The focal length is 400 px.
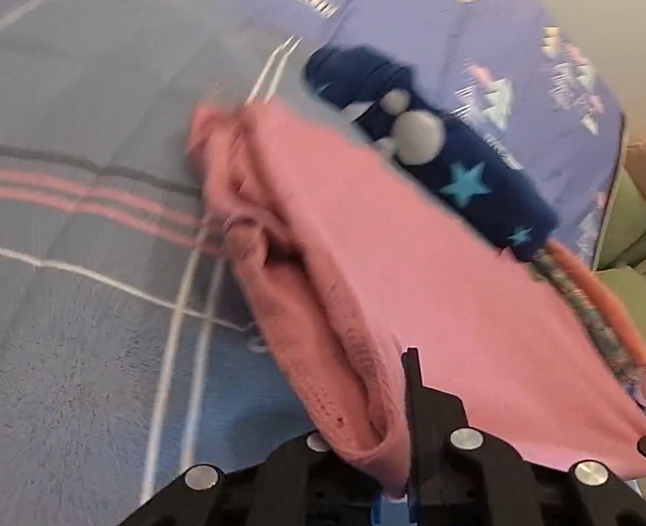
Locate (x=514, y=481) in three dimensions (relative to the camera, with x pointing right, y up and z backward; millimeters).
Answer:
(34, -41, -60)

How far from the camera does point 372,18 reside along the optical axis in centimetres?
67.7

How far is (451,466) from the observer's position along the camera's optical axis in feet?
0.238

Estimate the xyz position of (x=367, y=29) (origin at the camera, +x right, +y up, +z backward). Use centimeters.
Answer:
(6.8, 43.7, -66.0)

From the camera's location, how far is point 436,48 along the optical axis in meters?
0.742

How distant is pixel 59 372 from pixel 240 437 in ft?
0.246

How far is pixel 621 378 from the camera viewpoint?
1.165 feet

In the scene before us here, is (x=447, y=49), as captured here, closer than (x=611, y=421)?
No

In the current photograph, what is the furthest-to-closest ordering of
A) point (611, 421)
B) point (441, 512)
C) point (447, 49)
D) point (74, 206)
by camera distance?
point (447, 49) → point (611, 421) → point (74, 206) → point (441, 512)

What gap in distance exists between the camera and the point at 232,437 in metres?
0.140

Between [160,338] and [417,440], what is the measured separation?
4.39 inches

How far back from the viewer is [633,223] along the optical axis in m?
1.173

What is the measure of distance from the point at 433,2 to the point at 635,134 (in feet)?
3.443

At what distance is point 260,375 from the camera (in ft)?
0.533

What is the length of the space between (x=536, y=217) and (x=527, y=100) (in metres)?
0.652

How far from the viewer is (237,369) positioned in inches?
6.27

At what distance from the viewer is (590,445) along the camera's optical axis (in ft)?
0.679

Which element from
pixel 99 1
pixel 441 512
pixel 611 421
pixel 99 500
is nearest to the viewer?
pixel 441 512

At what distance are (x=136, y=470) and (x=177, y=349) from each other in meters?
0.052

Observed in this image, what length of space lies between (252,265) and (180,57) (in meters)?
0.265

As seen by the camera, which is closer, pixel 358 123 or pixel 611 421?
pixel 611 421

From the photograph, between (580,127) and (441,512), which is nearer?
(441,512)

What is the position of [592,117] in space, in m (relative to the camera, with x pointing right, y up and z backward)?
(0.844, 0.474, -1.009)
